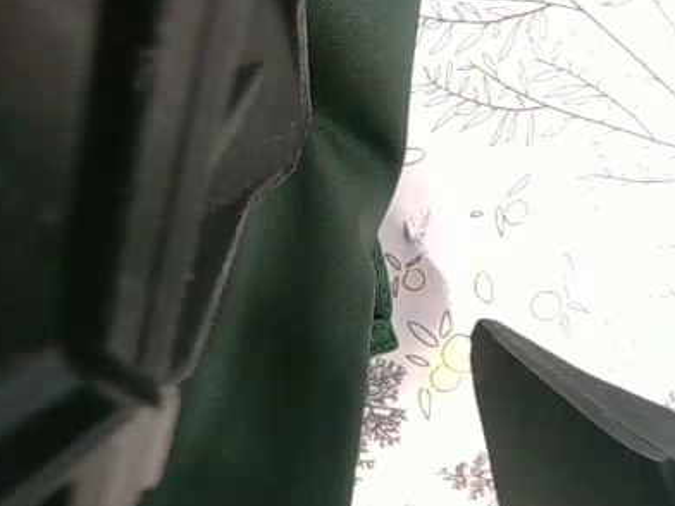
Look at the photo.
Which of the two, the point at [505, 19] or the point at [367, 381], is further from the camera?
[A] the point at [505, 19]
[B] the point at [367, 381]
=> B
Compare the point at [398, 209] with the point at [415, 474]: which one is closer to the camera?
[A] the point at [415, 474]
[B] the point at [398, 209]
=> B
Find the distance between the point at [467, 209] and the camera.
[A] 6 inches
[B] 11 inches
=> A
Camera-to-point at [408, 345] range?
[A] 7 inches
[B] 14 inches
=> A
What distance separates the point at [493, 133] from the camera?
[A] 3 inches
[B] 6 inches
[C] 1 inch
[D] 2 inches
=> B
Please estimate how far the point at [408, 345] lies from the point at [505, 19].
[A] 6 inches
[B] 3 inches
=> B
